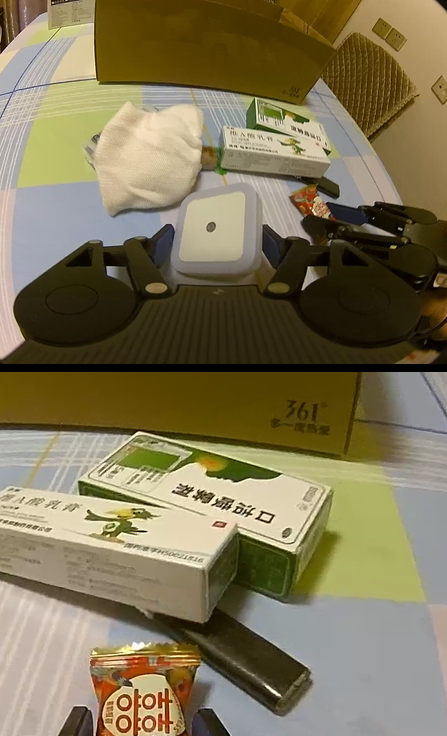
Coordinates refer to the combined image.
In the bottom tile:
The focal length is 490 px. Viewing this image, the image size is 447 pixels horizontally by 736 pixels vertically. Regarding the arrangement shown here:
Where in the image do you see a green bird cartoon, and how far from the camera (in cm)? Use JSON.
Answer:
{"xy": [120, 529], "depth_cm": 20.0}

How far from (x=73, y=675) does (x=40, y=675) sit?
14 millimetres

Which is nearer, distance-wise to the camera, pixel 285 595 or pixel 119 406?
pixel 285 595

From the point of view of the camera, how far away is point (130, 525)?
0.203 meters

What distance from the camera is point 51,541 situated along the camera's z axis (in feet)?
0.644

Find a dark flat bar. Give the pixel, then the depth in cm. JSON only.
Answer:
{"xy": [237, 667], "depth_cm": 18.9}

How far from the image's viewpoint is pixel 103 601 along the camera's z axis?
0.220 m

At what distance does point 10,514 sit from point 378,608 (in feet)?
0.574

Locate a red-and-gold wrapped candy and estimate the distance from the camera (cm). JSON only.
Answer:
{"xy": [142, 727], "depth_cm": 11.7}

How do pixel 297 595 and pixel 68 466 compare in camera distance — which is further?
pixel 68 466

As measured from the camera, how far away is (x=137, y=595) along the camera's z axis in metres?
0.197

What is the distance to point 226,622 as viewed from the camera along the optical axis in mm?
202

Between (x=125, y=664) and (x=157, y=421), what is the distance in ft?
0.746

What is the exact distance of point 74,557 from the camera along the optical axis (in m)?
0.197

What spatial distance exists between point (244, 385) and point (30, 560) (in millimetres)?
165

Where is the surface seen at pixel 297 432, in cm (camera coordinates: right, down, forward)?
(4.8, -7.6, 30.7)

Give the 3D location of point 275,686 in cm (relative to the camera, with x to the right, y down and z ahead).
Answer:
(2.0, 4.9, 18.3)

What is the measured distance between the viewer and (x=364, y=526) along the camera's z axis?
0.882 feet

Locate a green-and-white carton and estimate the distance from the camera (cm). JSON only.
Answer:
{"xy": [210, 513], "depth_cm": 21.8}

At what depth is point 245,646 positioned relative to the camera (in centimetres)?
19.4
